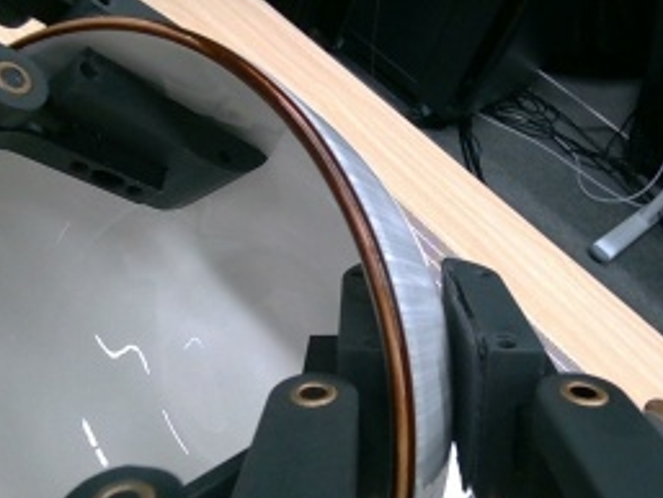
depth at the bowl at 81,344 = 144 millimetres.
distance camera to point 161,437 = 150 millimetres.
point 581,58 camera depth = 2062 millimetres.
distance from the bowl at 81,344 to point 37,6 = 79 millimetres.
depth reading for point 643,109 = 1903 millimetres.
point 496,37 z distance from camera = 1536 millimetres.
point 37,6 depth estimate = 104 millimetres.
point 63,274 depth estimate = 135 millimetres.
